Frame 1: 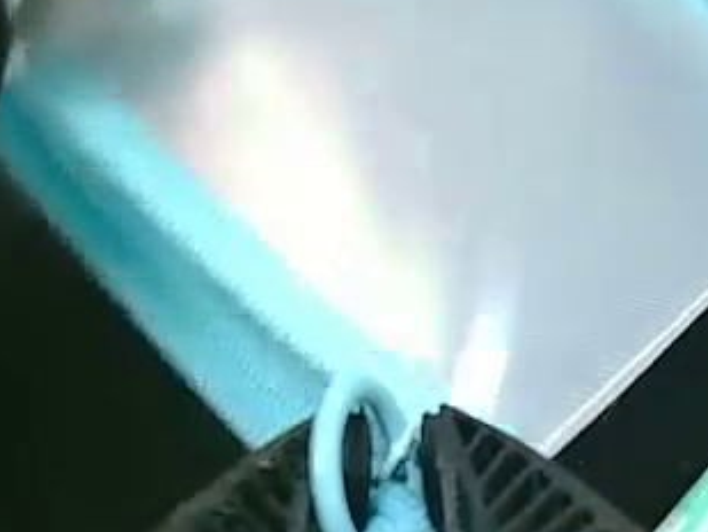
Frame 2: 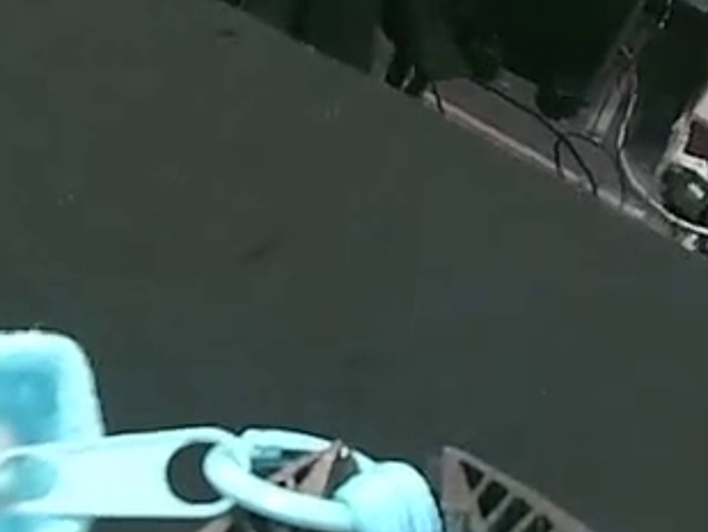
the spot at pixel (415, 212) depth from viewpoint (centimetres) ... 40.8
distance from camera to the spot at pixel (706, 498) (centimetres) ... 35.6
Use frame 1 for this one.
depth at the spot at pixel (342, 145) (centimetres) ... 28.5
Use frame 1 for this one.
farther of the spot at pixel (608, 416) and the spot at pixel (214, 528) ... spot at pixel (608, 416)
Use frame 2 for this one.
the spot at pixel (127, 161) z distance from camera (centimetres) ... 38.9
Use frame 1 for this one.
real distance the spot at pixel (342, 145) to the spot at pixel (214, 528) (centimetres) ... 18.7
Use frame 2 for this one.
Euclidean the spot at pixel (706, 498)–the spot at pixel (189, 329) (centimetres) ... 18.9
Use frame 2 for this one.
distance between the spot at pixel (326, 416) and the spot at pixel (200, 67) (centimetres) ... 16.3
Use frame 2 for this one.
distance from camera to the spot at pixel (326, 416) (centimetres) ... 34.1
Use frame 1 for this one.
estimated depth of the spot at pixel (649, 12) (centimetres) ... 32.4
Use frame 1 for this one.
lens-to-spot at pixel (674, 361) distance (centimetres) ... 29.5
